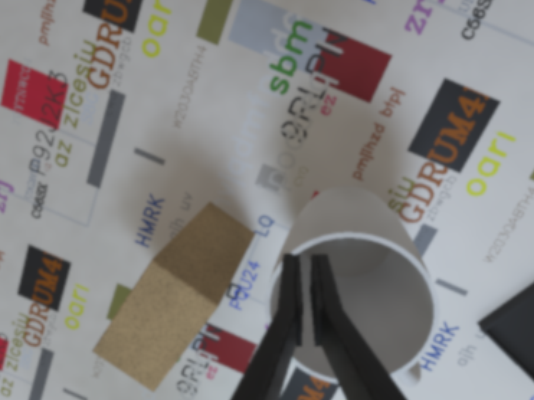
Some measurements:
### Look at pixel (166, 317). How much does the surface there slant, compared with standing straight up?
90 deg

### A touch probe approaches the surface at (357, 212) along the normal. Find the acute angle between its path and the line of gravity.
88 deg

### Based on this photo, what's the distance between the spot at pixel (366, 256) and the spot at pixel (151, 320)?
6.0 inches

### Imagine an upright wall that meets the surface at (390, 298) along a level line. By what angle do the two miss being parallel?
4 deg

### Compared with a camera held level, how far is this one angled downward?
71 deg

